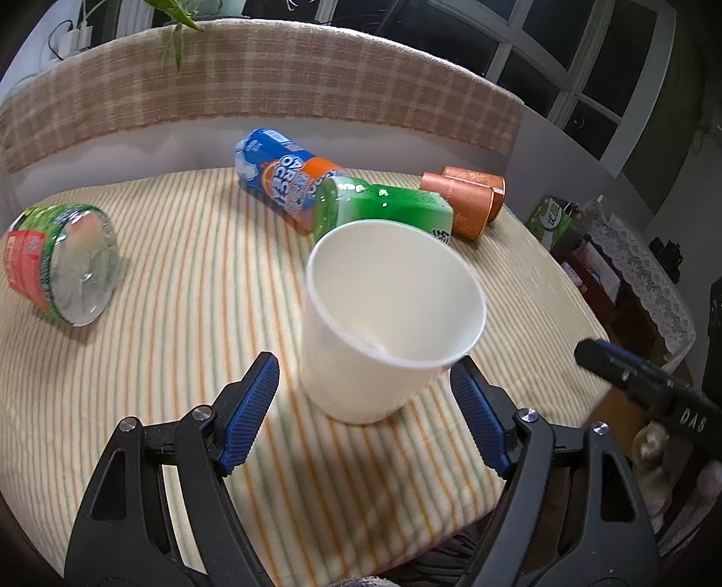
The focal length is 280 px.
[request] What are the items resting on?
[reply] A striped tablecloth.
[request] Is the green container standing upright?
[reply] No, it's on its side.
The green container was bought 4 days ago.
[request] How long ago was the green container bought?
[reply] It was bought 4 days ago.
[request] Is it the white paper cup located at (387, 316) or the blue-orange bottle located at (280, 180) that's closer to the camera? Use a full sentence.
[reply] When the white paper cup located at (387, 316) and the blue-orange bottle located at (280, 180) are compared by distance to the camera, the closer is the white paper cup.
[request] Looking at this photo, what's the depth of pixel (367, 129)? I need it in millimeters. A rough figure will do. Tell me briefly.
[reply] The depth of pixel (367, 129) is 367 mm.
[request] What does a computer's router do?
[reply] A router passes data between networks, such as a home network and the internet.
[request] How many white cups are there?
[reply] There is one white cup.
